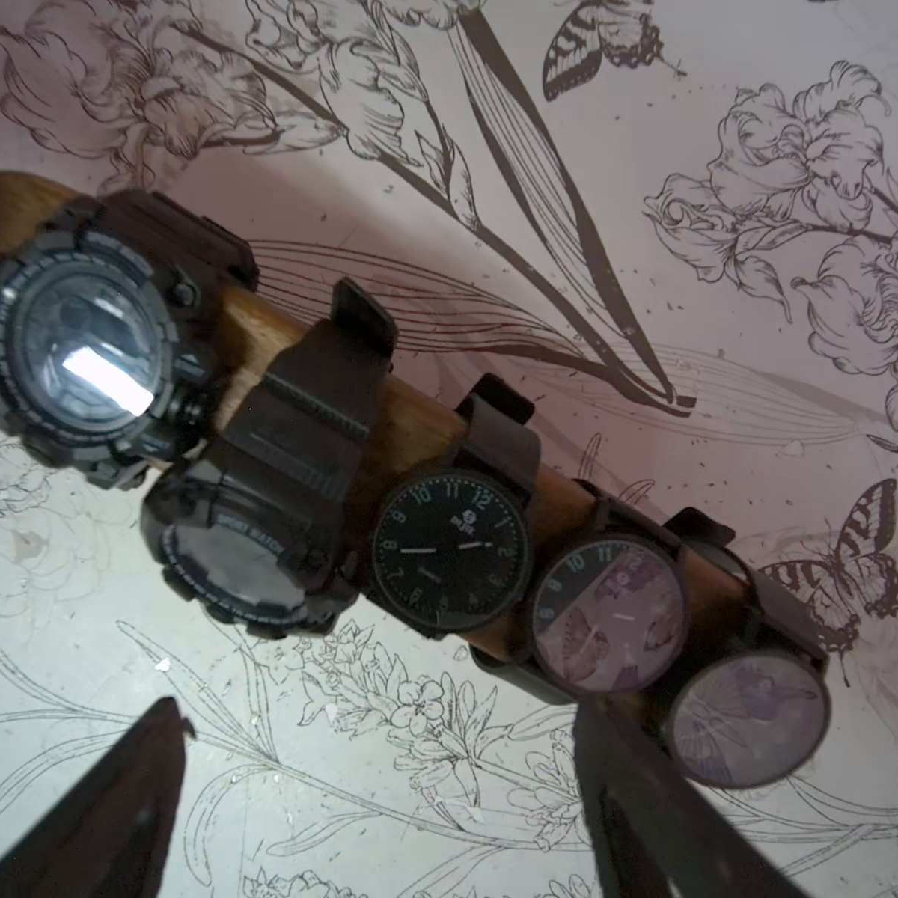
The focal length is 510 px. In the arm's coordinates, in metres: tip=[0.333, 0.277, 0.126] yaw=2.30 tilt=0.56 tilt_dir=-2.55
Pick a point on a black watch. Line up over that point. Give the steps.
Black watch: at (101, 301)
Spot straight below the gripper: (359, 597)
Offset right in the image ≈ -0.059 m
Offset up in the image ≈ 0.078 m
Image right, in the arm's axes = (cos(yaw), sin(yaw)) = (cos(2.30), sin(2.30)) = (-0.666, 0.746)
Image up, in the arm's axes = (-sin(yaw), cos(yaw)) = (-0.746, -0.666)
Move = offset right * image right + offset up * image up = -0.059 * (-0.666, 0.746) + 0.078 * (-0.746, -0.666) = (-0.019, -0.096) m
Goal = tip + move = (0.333, 0.277) + (-0.019, -0.096) = (0.314, 0.181) m
Distance to move = sqrt((-0.019)^2 + (-0.096)^2) = 0.098 m
Lined up already (within 0.02 m)? 0.098 >= 0.02, so no
